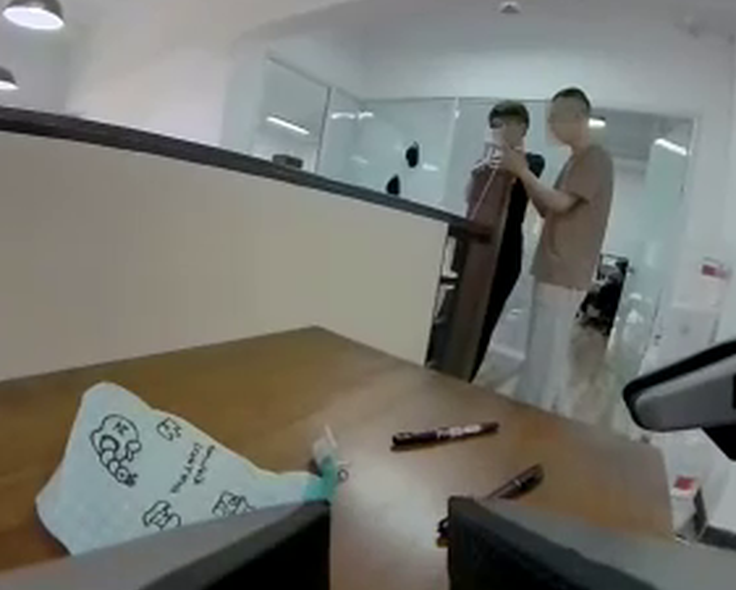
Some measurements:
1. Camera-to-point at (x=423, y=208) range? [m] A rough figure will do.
1.0 m.
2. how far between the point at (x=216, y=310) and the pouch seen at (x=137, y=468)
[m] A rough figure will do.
0.4 m.
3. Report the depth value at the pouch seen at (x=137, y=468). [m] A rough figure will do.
0.2 m.
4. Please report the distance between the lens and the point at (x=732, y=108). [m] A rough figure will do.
2.2 m.
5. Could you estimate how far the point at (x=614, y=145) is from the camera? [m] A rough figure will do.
3.4 m.
